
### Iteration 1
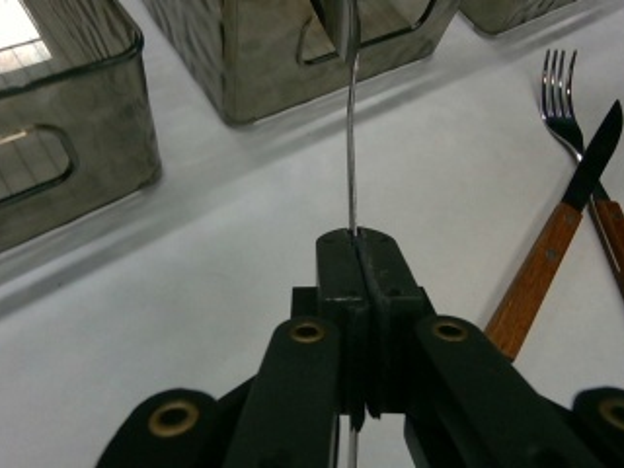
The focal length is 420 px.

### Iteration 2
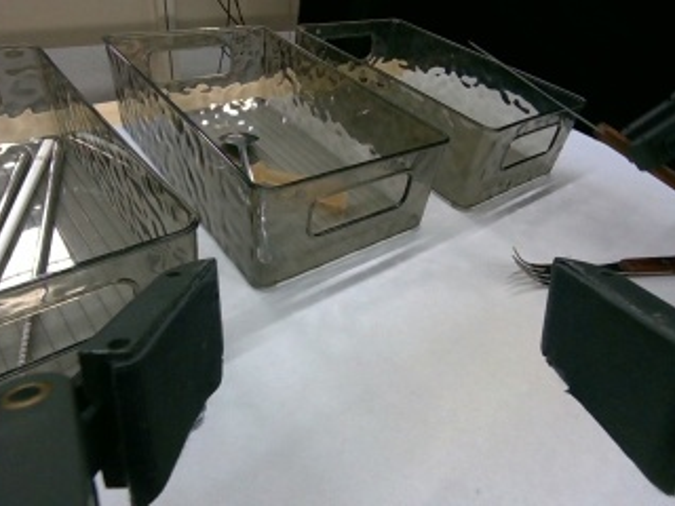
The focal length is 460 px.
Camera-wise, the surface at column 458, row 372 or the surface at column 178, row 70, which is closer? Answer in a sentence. Measured from the camera, the closer of the surface at column 458, row 372 and the surface at column 178, row 70 is the surface at column 458, row 372.
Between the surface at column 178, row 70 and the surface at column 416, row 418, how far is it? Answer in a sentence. The Euclidean distance from the surface at column 416, row 418 to the surface at column 178, row 70 measures 37.9cm.
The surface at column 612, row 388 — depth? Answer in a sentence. The distance between the lens and the surface at column 612, row 388 is 7.7cm.
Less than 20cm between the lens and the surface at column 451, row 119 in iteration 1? No.
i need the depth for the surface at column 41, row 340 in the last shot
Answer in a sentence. From where the picture was taken, the surface at column 41, row 340 in the last shot is about 23.9cm away.
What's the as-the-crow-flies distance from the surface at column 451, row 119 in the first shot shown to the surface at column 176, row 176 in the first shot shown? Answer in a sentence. As the crow flies, the surface at column 451, row 119 in the first shot shown to the surface at column 176, row 176 in the first shot shown is 16.0cm.
